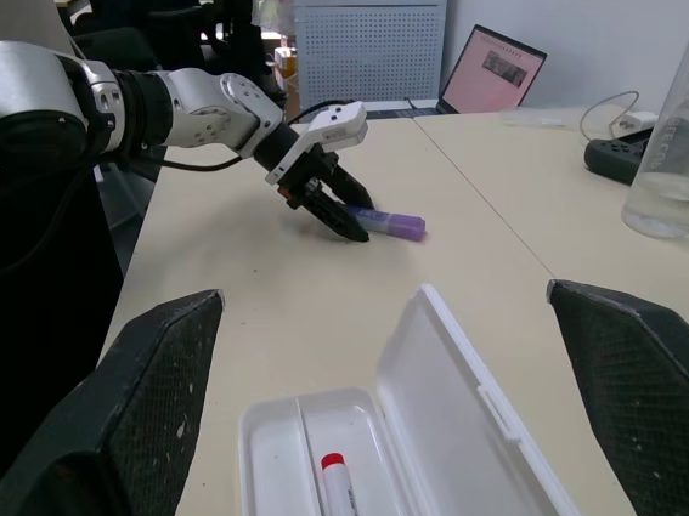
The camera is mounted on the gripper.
How far is the spot at column 276, row 165 to the spot at column 389, row 289 in cm? Use a full sentence. From the spot at column 276, row 165 to the spot at column 389, row 289 it is 16.5 cm.
Has the spot at column 515, row 437 got more than 50 cm of space between it and the camera? No
Quick sanity check: the spot at column 27, row 71 more than 15 cm out from the camera? Yes
